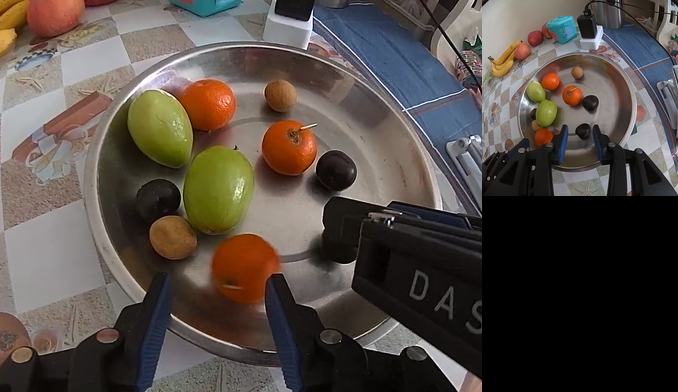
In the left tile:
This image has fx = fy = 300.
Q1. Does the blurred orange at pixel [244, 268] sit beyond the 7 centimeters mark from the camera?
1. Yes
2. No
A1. 1

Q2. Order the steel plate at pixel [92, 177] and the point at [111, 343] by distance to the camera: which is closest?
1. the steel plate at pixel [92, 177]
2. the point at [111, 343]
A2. 2

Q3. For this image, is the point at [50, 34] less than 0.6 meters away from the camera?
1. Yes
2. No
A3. 1

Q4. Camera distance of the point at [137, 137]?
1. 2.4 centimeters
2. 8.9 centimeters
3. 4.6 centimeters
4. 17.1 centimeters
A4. 4

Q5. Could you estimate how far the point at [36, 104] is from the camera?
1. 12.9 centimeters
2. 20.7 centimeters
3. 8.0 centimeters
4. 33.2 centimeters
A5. 2

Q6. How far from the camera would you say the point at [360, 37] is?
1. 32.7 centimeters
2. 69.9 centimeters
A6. 1

